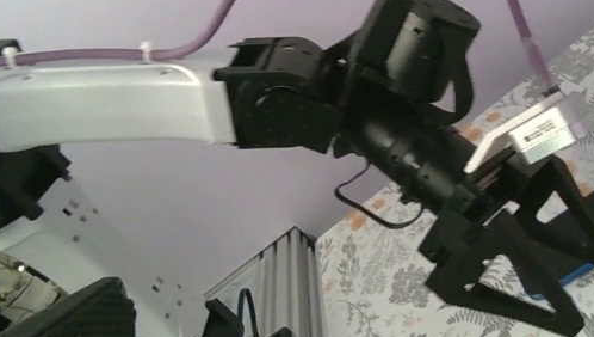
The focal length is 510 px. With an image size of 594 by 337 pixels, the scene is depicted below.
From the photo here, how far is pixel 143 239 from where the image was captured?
0.871 metres

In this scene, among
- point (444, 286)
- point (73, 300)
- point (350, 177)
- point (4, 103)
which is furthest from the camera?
point (350, 177)

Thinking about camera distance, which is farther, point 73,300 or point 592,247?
point 592,247

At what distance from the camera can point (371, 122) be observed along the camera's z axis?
35.5cm

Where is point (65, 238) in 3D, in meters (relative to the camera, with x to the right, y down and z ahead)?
(-0.187, 0.056, 0.461)

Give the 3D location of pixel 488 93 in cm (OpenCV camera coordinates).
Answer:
(29.5, -11.4, 75.1)

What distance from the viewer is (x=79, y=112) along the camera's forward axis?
1.267 feet

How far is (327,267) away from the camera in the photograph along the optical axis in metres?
0.728

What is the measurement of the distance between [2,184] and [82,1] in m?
0.346

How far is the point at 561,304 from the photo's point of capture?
26.9 cm

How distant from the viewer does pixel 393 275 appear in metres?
0.612

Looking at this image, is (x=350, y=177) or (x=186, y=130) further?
(x=350, y=177)

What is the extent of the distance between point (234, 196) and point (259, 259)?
11.8 cm

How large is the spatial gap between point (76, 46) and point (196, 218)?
306 mm

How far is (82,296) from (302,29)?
653mm

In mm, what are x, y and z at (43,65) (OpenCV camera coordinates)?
(-183, -77, 404)

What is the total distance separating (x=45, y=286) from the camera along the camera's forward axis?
1.454 metres

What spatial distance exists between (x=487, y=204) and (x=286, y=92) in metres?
0.148

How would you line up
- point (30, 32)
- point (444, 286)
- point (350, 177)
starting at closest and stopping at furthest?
1. point (444, 286)
2. point (30, 32)
3. point (350, 177)

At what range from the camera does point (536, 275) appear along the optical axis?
27.2 cm

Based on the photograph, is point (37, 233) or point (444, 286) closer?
point (444, 286)

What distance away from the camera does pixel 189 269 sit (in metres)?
0.903

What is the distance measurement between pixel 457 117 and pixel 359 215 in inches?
16.49
